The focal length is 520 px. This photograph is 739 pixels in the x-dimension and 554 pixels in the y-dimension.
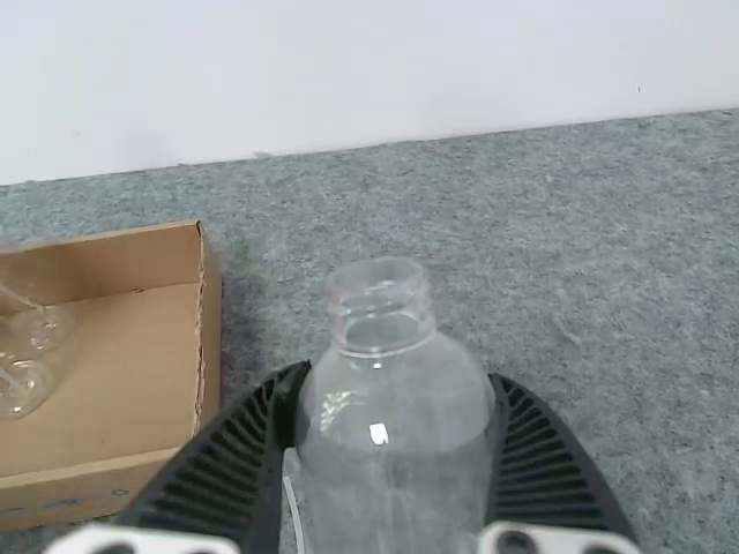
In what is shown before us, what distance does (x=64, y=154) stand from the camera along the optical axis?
447mm

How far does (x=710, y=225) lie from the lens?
39.8cm

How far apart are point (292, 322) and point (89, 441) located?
132mm

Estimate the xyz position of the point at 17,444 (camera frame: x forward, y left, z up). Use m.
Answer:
(0.292, 0.204, -0.093)

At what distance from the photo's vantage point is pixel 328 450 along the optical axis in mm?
113

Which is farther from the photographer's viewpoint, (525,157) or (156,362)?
(525,157)

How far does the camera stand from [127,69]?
0.40 metres

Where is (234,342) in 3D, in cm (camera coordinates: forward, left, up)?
(33.5, 9.4, -4.1)

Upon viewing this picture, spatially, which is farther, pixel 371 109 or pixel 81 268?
pixel 371 109

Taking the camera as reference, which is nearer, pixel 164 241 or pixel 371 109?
pixel 164 241

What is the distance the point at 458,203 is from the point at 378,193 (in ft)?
0.22

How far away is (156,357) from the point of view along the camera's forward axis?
1.077 feet

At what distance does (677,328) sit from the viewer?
336 millimetres

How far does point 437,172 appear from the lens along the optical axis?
44.8 centimetres

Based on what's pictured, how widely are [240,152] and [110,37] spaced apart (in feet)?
0.42

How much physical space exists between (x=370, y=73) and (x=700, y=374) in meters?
0.33

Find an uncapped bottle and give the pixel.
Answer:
(392, 405)

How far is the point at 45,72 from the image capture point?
1.300 feet
